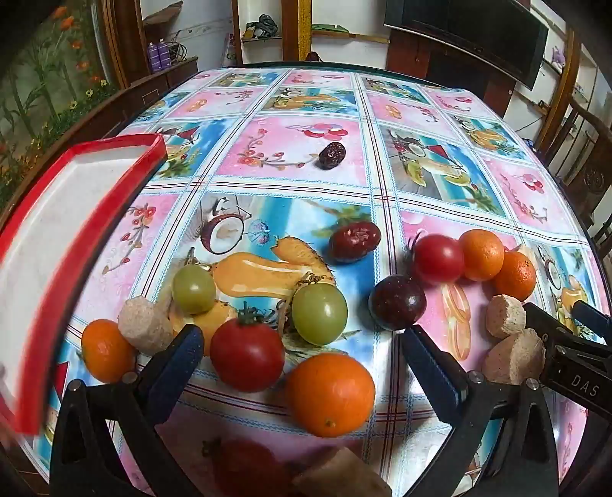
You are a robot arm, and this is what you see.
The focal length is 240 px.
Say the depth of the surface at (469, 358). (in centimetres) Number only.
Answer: 10.0
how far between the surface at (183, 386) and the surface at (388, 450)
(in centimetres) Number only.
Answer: 9.7
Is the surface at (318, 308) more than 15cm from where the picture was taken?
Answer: no
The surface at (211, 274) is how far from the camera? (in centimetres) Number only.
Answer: 12.9
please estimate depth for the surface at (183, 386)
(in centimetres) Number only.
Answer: 7.8
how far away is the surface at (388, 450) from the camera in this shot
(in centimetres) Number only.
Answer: 7.8
